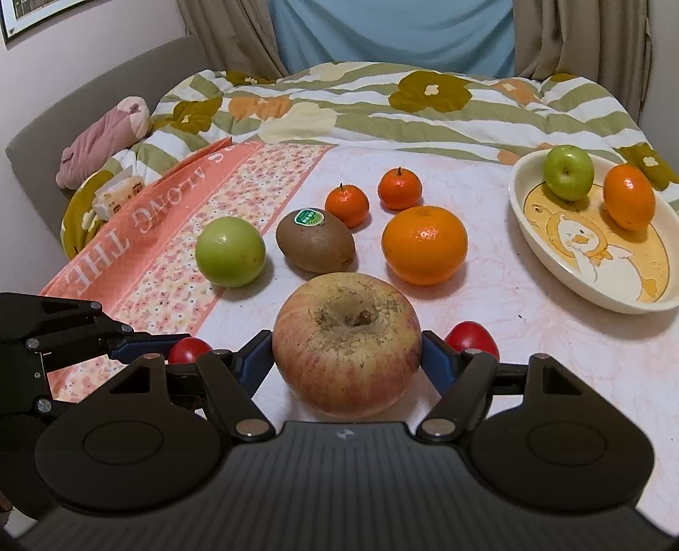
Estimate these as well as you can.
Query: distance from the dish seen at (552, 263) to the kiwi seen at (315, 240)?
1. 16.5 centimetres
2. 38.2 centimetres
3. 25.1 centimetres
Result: 1. 16.5 centimetres
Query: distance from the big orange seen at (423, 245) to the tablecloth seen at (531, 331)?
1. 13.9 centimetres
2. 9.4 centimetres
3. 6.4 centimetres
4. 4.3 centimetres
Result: 2. 9.4 centimetres
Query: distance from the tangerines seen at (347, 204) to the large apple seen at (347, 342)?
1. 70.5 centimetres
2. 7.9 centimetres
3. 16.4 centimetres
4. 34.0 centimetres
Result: 3. 16.4 centimetres
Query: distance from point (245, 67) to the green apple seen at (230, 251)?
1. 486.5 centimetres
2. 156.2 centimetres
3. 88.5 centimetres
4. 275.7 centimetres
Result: 2. 156.2 centimetres
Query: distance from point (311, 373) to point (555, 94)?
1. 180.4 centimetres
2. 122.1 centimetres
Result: 2. 122.1 centimetres
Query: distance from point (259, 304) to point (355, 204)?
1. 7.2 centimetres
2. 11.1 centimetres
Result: 2. 11.1 centimetres
